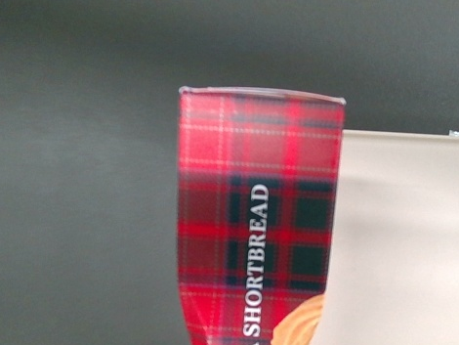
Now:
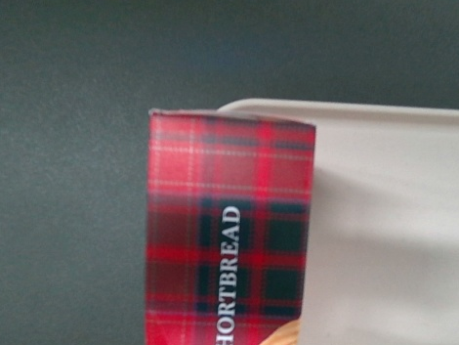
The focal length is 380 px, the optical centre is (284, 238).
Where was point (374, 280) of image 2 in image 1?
[347, 226]
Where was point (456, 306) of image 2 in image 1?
[392, 240]
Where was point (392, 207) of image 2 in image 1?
[356, 184]
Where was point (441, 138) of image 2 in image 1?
[384, 145]
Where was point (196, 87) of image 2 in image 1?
hidden
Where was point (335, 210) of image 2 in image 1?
hidden
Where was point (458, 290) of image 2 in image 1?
[393, 231]
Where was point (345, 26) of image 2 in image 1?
[331, 82]
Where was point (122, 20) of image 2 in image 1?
[207, 79]
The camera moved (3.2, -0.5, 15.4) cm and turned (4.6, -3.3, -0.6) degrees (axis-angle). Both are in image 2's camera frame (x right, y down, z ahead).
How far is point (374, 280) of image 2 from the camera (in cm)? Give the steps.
Same point in image 1: (347, 226)
Lens distortion: small
With the camera's turn undone = (347, 226) rotated by (-4.6, 3.3, 0.6) degrees = (370, 257)
Disparity in y = 257 - 280 = -23 px
Pixels from centre = 257 - 238 = 19 px
Depth = (focal length · move down - pixels from centre · move ahead) / disparity = (380 · (-0.5) - 19 · 15.4) / (-23) = (-190 - 292.6) / (-23) = -482.6 / (-23) = 21.0 cm
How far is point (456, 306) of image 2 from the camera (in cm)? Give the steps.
Same point in image 1: (392, 240)
Lens distortion: small
With the camera's turn undone = (392, 240) rotated by (-4.6, 3.3, 0.6) degrees = (416, 272)
Disparity in x = 416 - 456 = -40 px
Pixels from centre = 416 - 284 = 132 px
Depth = (focal length · move right - pixels from centre · move ahead) / disparity = (380 · 3.2 - 132 · 15.4) / (-40) = (1216 - 2032.8) / (-40) = -816.8 / (-40) = 20.4 cm
